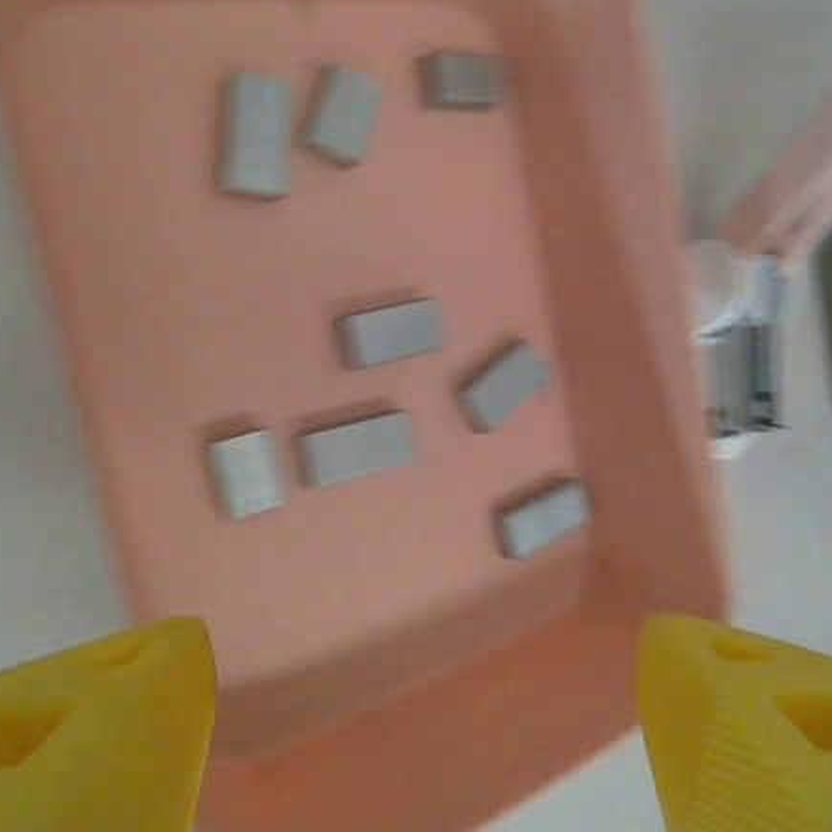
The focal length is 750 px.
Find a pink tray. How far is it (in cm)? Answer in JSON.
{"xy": [415, 679], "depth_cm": 18.3}
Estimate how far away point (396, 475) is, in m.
0.182
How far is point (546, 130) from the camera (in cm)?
18.6
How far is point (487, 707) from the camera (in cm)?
17.4
